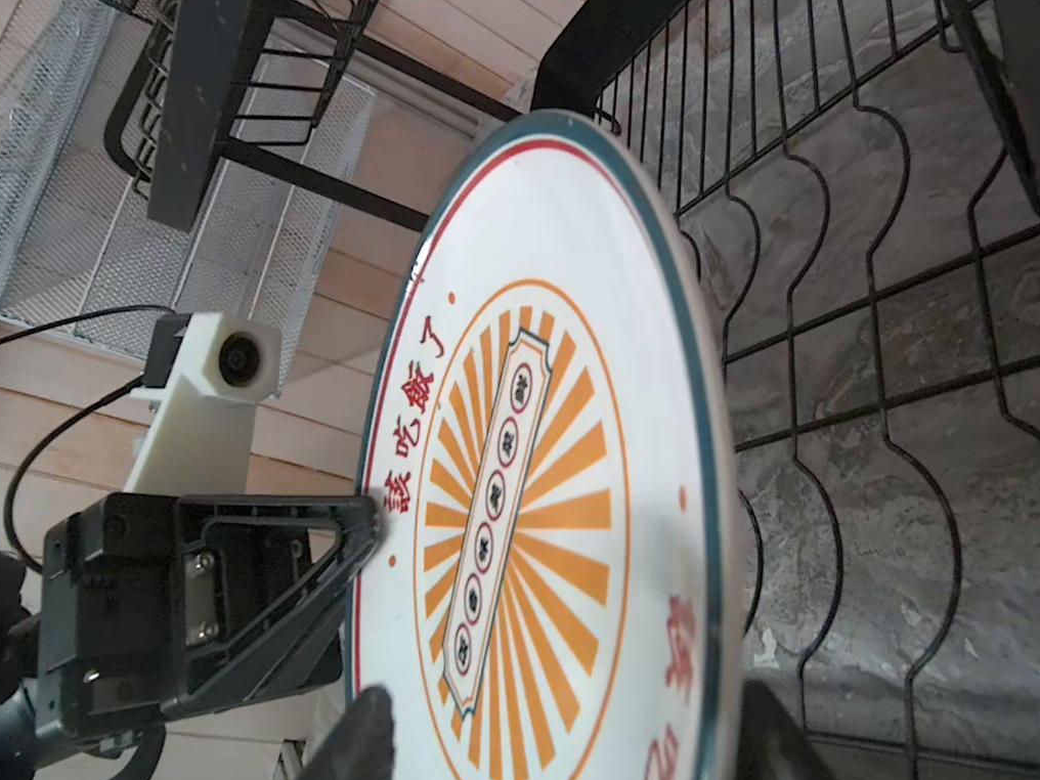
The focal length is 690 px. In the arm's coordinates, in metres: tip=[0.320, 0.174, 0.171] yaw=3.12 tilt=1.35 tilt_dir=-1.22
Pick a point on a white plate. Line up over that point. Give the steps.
White plate: at (549, 613)
Where the gripper would land: (618, 732)
Offset right in the image ≈ -0.025 m
Offset up in the image ≈ 0.023 m
Image right, in the arm's axes = (cos(yaw), sin(yaw)) = (cos(3.12), sin(3.12)) = (-1.000, 0.022)
Image up, in the arm's axes = (-sin(yaw), cos(yaw)) = (-0.022, -1.000)
Move = offset right × image right + offset up × image up = -0.025 × (-1.000, 0.022) + 0.023 × (-0.022, -1.000) = (0.024, -0.024) m
Goal = tip + move = (0.320, 0.174) + (0.024, -0.024) = (0.344, 0.150) m
Distance to move = √(0.024² + (-0.024)²) = 0.034 m
Lined up already (within 0.02 m)? 0.034 ≥ 0.02, so no
